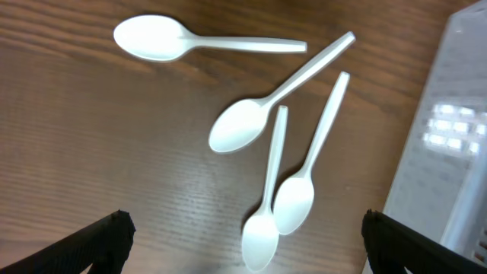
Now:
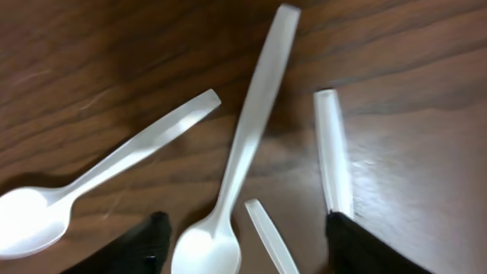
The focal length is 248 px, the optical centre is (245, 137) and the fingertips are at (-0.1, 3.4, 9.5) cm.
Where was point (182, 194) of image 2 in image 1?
[253, 81]
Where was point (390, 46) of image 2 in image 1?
[376, 72]
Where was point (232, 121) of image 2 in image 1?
[303, 61]
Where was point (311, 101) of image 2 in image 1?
[339, 74]
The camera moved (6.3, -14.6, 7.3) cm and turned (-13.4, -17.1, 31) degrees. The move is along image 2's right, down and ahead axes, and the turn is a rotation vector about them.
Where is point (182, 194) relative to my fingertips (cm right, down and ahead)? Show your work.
Same point in image 1: (253, 81)
Lens distortion: small
Without the rotation = (253, 81) rotated by (13.4, 17.1, -31) degrees = (279, -2)
Parallax in y = -2 - 194 = -196 px
Pixels from centre = -2 - 137 = -139 px
Depth = (focal length * move down - pixels from centre * move ahead) / parallax = (248 * (-14.6) - (-139) * 7.3) / (-196) = (-3620.8 - (-1014.7)) / (-196) = -2606.1 / (-196) = 13.3 cm
Right of the camera = (x - centre x) * depth / focal length = (182 - 245) * 13.3 / 248 = -3.4 cm
Down from the camera = (y - centre y) * depth / focal length = (194 - 137) * 13.3 / 248 = 3.1 cm
From the fingertips = (right, down, depth) - fingertips = (-3.4, 3.1, 13.3) - (-0.1, 3.4, 9.5) = (-3.3, -0.3, 3.8) cm
Between the fingers? no
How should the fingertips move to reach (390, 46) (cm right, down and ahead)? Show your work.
Same point in image 1: (376, 72)
Lens distortion: small
Without the rotation = (376, 72) rotated by (13.4, 17.1, -31) degrees = (421, -127)
Parallax in y = -127 - 46 = -173 px
Pixels from centre = -127 - 137 = -264 px
Depth = (focal length * move down - pixels from centre * move ahead) / parallax = (248 * (-14.6) - (-264) * 7.3) / (-173) = (-3620.8 - (-1927.2)) / (-173) = -1693.6 / (-173) = 9.8 cm
Right of the camera = (x - centre x) * depth / focal length = (390 - 245) * 9.8 / 248 = 5.7 cm
Down from the camera = (y - centre y) * depth / focal length = (46 - 137) * 9.8 / 248 = -3.6 cm
From the fingertips = (right, down, depth) - fingertips = (5.7, -3.6, 9.8) - (-0.1, 3.4, 9.5) = (5.8, -7.0, 0.3) cm
Between the fingers? no
